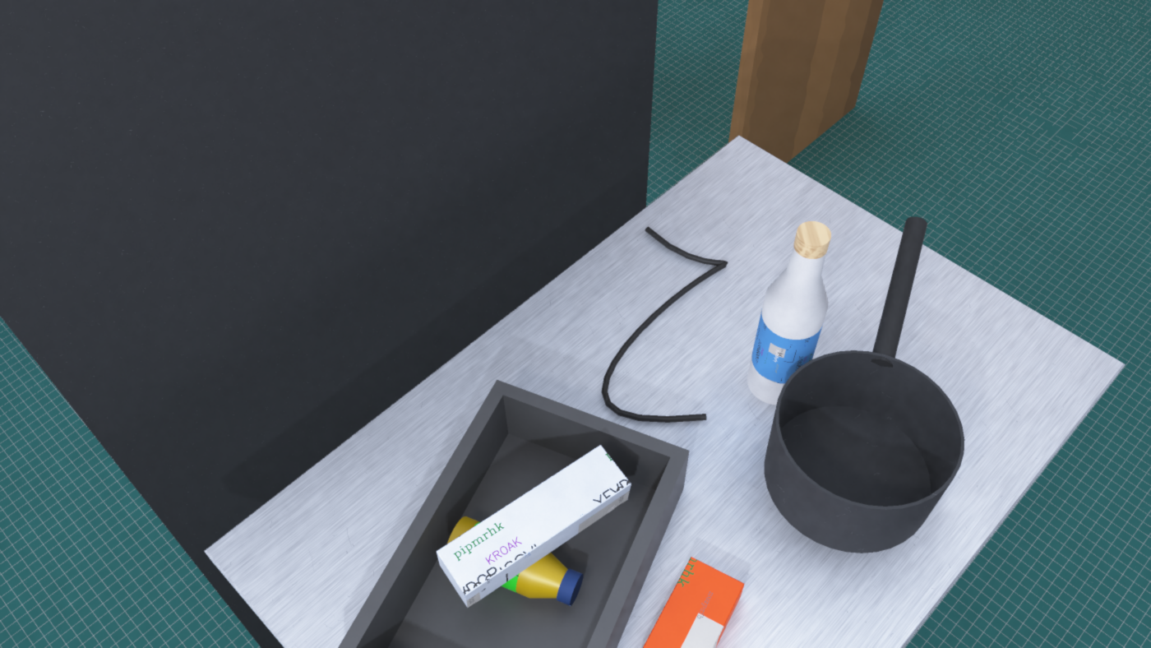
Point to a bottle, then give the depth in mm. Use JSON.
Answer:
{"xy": [791, 315], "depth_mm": 908}

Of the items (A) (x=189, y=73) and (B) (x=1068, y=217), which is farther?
(B) (x=1068, y=217)

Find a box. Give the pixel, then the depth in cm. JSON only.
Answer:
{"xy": [533, 525], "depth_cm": 83.8}

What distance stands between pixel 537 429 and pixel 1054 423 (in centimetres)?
53.1

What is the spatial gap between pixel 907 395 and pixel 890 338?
0.196ft

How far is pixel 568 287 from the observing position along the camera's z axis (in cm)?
112.2

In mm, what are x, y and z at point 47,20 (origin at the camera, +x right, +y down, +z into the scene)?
(-381, -219, 703)

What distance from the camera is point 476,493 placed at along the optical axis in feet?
3.149

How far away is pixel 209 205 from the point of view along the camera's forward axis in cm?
90.7

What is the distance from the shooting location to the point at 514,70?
3.675 feet

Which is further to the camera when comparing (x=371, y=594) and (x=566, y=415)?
(x=566, y=415)

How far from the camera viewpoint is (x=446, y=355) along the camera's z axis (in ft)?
4.473

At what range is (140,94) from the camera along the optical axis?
0.791 metres

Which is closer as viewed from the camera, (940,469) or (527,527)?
(527,527)

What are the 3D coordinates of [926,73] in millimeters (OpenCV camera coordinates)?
(907, -647, 2520)

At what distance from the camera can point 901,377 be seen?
0.948 m

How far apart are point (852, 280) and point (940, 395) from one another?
0.239 metres

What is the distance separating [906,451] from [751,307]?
232 millimetres

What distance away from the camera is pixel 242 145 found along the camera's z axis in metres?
0.895
